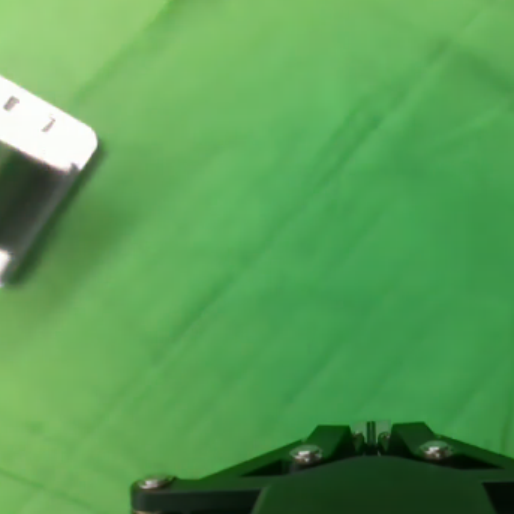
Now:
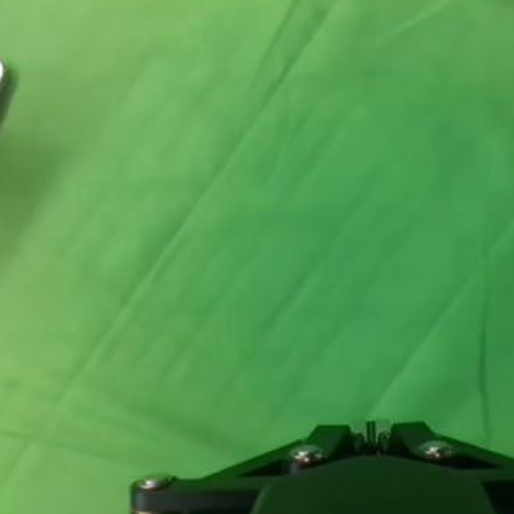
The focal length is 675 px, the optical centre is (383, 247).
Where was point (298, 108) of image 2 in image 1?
[346, 197]
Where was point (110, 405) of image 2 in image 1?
[123, 465]
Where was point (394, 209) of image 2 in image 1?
[425, 298]
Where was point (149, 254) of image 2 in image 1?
[189, 316]
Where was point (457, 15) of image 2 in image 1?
[497, 130]
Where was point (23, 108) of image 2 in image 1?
[105, 175]
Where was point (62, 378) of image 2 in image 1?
[83, 430]
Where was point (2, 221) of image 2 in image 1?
[64, 271]
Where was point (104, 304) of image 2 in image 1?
[138, 361]
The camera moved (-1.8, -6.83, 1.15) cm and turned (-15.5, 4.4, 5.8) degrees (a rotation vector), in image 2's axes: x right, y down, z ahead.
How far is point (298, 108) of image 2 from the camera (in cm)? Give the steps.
Match in image 1: (346, 197)
Lens distortion: small
Without the rotation = (346, 197) rotated by (15.5, -4.4, -5.8) degrees = (275, 11)
Disparity in y = 11 - 108 = -97 px
Pixels from centre = 11 - 247 = -236 px
Depth = (focal length * move down - pixels from centre * move ahead) / disparity = (675 * (-6.83) - (-236) * 1.15) / (-97) = (-4610.25 - (-271.4)) / (-97) = -4338.85 / (-97) = 44.7 cm
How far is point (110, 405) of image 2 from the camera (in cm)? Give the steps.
Match in image 1: (123, 465)
Lens distortion: small
Without the rotation = (123, 465) rotated by (15.5, -4.4, -5.8) degrees = (91, 306)
Disparity in y = 306 - 405 = -99 px
Pixels from centre = 306 - 247 = 59 px
Depth = (focal length * move down - pixels from centre * move ahead) / disparity = (675 * (-6.83) - 59 * 1.15) / (-99) = (-4610.25 - 67.85) / (-99) = -4678.1 / (-99) = 47.3 cm
